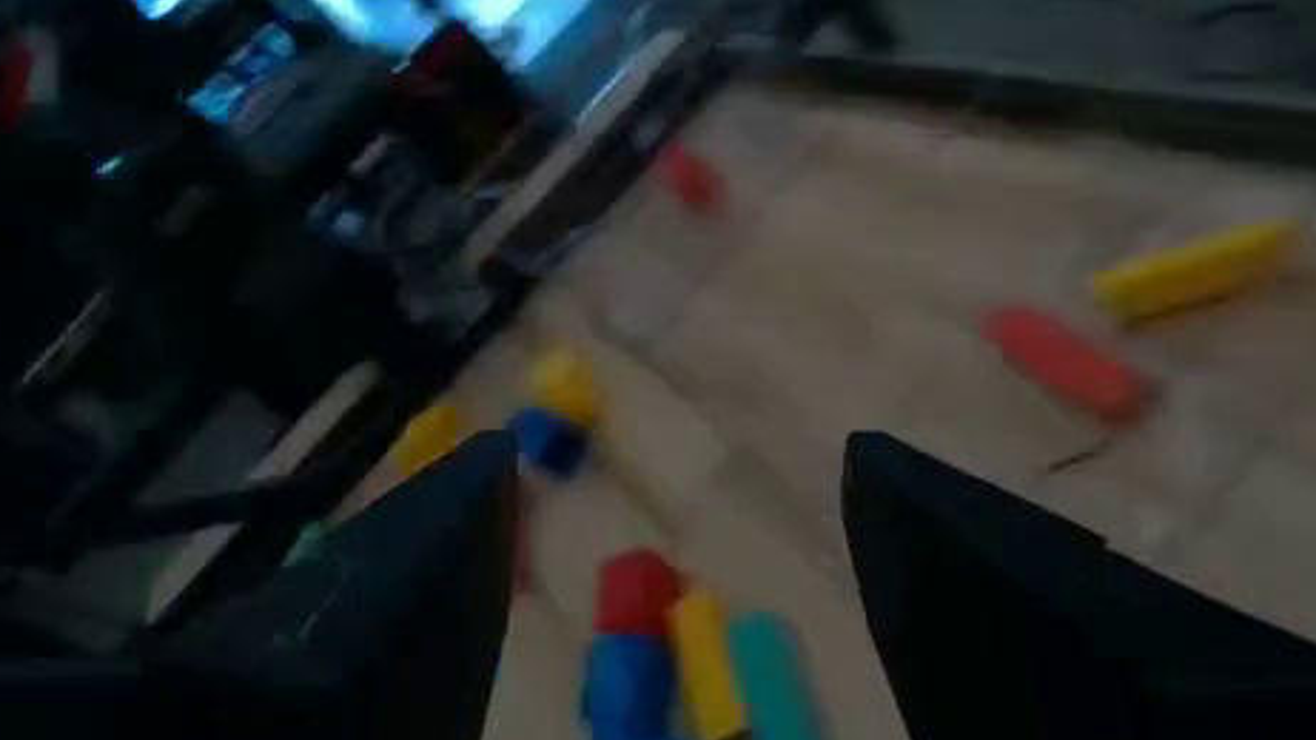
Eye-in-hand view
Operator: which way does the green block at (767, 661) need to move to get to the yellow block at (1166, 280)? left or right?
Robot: Right
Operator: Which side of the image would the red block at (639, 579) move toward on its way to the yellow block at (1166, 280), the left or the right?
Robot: Right
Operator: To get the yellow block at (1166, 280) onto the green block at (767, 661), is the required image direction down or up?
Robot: Down
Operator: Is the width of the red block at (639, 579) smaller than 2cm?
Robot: No
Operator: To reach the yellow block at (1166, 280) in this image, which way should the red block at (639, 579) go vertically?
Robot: Up
